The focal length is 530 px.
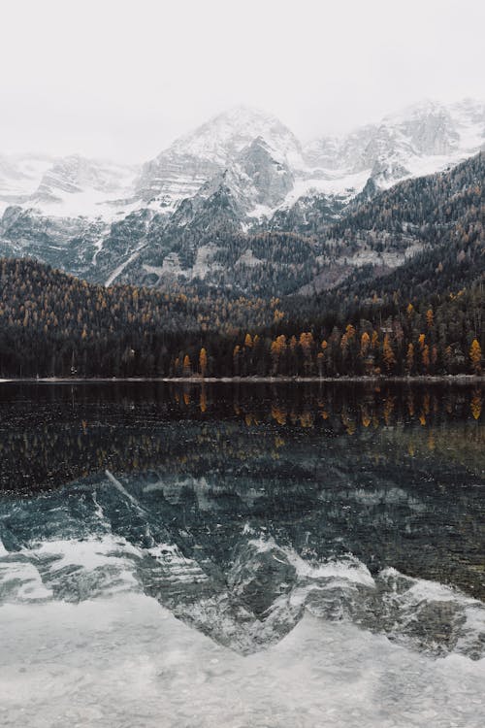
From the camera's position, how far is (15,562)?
1916 centimetres

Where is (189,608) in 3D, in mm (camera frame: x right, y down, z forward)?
(-1492, 6887, 14844)

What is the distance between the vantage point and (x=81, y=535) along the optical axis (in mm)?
22281

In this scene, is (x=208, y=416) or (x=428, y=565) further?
(x=208, y=416)

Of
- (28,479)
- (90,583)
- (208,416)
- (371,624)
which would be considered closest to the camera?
(371,624)

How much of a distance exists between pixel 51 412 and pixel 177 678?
70.2 m

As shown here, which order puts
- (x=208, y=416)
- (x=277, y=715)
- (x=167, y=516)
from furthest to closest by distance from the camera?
(x=208, y=416), (x=167, y=516), (x=277, y=715)

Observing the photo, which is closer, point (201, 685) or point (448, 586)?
point (201, 685)

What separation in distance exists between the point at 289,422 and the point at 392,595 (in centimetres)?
4507

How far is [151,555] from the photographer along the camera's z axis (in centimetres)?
1952

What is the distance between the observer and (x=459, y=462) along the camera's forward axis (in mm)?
35156

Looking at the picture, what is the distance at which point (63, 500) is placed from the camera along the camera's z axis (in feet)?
92.4

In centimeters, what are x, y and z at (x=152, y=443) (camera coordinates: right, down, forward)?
(-788, 694, 4619)

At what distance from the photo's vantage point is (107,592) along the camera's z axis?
16.2m

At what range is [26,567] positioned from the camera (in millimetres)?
18703

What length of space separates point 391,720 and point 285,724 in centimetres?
195

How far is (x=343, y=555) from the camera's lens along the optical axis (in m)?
19.0

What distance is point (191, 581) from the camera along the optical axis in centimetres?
1666

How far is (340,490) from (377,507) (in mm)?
3633

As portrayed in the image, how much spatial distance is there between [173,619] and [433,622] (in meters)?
6.85

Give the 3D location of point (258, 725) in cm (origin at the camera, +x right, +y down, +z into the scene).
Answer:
(29, 650, 945)

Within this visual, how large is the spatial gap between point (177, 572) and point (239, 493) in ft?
37.6
